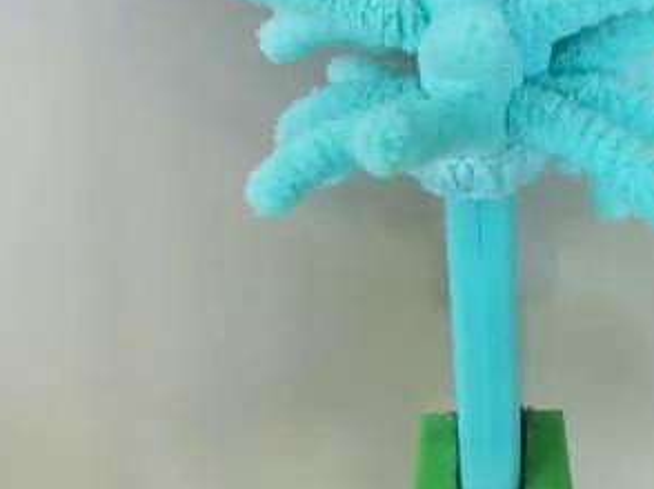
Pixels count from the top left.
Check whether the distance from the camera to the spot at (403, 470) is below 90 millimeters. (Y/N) N
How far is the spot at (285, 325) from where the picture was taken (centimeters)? About 18.7 centimeters
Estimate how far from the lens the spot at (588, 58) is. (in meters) About 0.114 meters
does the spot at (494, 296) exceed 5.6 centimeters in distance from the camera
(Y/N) Y
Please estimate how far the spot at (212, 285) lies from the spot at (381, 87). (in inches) About 3.2 inches
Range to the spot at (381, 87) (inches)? About 4.7 inches
